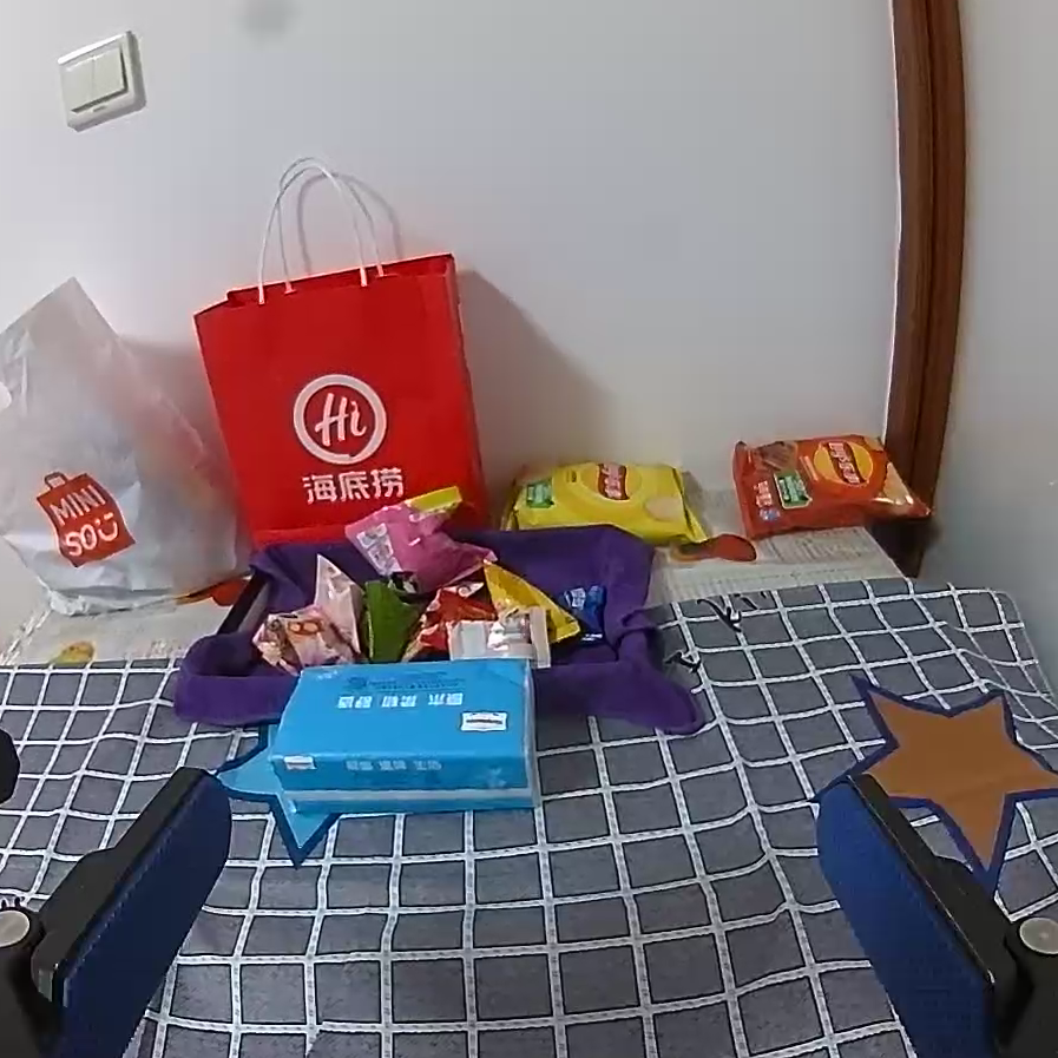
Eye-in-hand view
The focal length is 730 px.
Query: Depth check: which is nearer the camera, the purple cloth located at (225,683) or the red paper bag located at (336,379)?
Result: the purple cloth
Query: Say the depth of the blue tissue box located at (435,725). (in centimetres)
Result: roughly 41.2 centimetres
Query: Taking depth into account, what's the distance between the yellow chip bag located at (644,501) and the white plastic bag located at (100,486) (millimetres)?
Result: roughly 513 millimetres
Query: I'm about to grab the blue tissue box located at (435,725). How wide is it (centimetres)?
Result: roughly 9.0 centimetres
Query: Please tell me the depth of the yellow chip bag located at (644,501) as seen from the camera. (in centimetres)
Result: roughly 68.2 centimetres
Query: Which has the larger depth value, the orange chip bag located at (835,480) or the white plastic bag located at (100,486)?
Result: the orange chip bag
